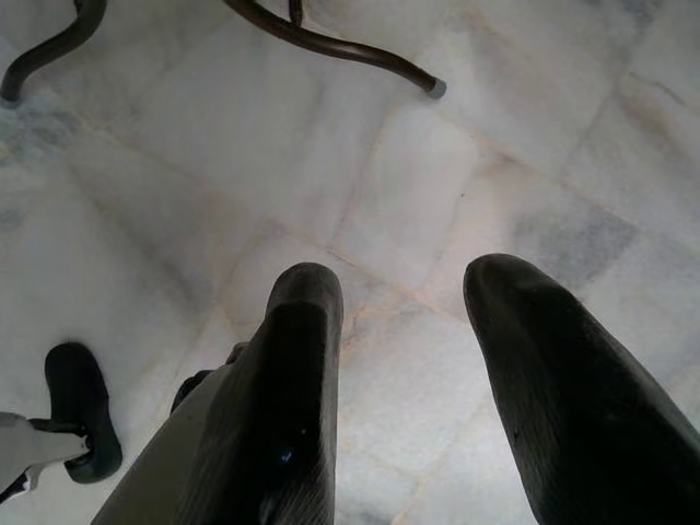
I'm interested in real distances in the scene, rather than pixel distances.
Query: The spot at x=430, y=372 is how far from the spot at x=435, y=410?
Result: 56 mm
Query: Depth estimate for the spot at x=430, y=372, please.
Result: 643 mm
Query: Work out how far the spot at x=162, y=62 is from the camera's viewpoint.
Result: 645 mm
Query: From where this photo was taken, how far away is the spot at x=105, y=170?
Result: 639 mm
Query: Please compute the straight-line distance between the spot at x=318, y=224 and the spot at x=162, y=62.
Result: 333 mm
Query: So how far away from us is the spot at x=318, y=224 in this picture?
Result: 645 mm
